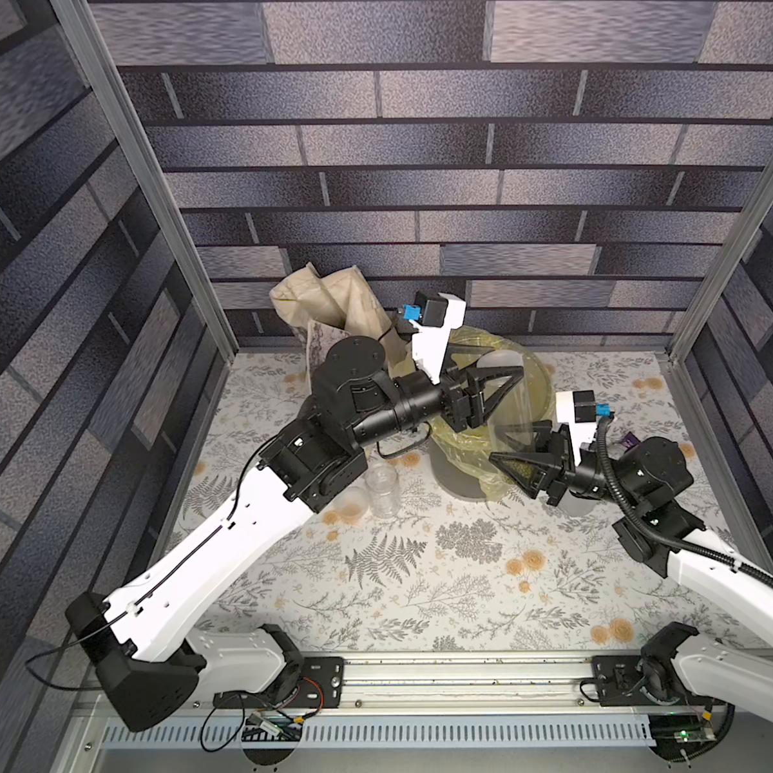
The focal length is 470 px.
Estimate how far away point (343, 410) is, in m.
0.439
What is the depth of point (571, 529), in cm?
92.6
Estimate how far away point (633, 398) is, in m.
1.137
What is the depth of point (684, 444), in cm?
105.2
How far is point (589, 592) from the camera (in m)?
0.849
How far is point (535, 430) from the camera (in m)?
0.637
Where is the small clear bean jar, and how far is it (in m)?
(386, 499), 0.939 m
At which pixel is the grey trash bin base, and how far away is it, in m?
(469, 483), 0.725 m
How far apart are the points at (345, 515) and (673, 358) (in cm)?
94.8
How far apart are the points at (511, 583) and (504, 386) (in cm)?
48.7
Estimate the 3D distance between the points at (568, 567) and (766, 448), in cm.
47.8
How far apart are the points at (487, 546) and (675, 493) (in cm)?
45.7
